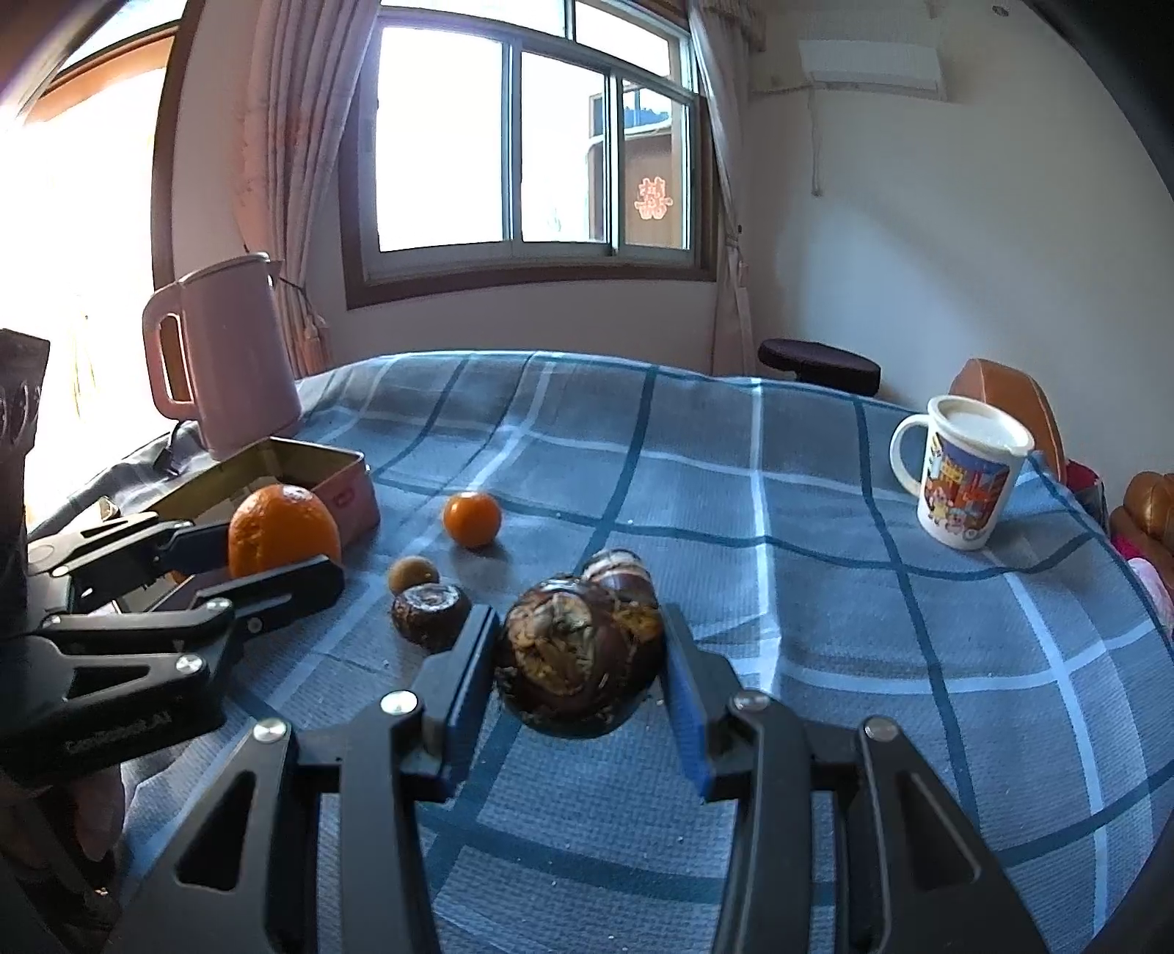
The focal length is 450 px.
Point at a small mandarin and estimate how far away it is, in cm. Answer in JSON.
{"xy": [472, 518], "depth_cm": 26.1}
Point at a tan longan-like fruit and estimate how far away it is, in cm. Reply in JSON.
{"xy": [412, 574], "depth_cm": 21.9}
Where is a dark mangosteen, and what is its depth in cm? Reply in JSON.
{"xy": [575, 663], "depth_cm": 9.4}
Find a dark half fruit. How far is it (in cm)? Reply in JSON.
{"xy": [430, 616], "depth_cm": 19.4}
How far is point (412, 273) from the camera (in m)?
1.179
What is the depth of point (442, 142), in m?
1.068
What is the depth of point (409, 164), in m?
1.038
